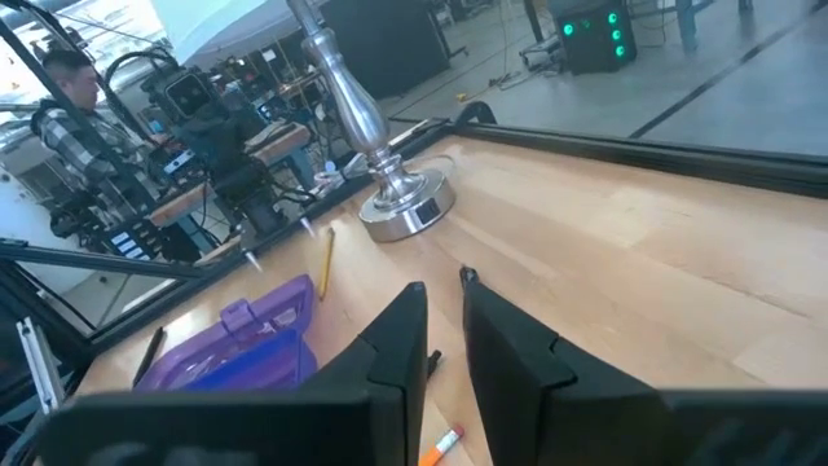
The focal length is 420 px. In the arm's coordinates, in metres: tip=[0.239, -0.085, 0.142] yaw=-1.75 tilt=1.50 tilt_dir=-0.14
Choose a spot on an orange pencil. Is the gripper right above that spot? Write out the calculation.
Orange pencil: pixel (453, 435)
Where the gripper would land: below the picture
Offset right in the picture ≈ -0.059 m
Offset up in the picture ≈ 0.087 m
Picture right, in the arm's axes = (cos(yaw), sin(yaw)) = (cos(-1.75), sin(-1.75)) = (-0.178, -0.984)
Picture up, in the arm's axes = (-sin(yaw), cos(yaw)) = (0.984, -0.178)
Move = offset right × picture right + offset up × picture up = -0.059 × (-0.178, -0.984) + 0.087 × (0.984, -0.178) = (0.096, 0.043) m
Goal = tip + move = (0.239, -0.085) + (0.096, 0.043) = (0.335, -0.042) m
Length of the move = √(0.096² + 0.043²) = 0.105 m
Lined up (within 0.02 m)? 0.105 ≥ 0.02, so no
